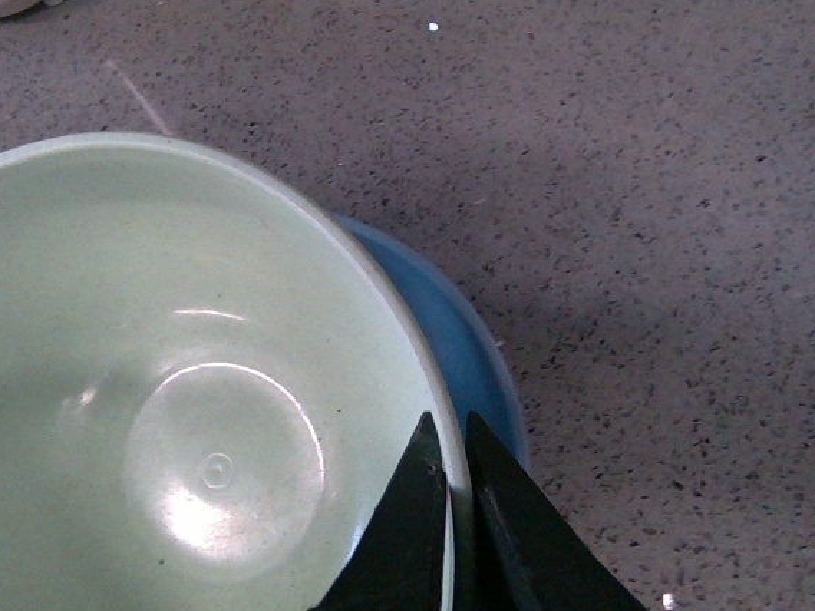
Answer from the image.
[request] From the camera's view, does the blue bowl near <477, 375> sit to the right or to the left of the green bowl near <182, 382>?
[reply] right
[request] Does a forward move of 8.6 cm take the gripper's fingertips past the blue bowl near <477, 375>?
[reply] yes
